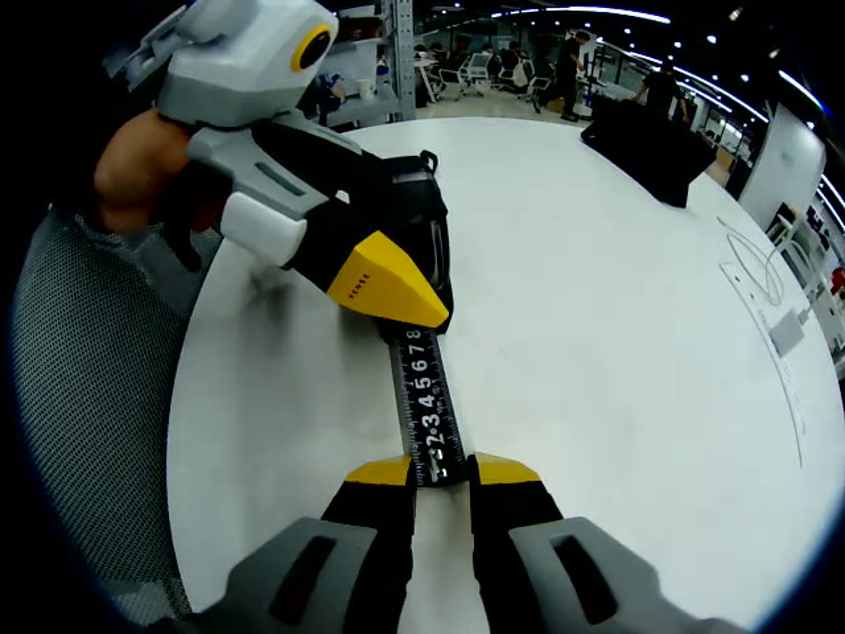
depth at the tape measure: 12 cm.
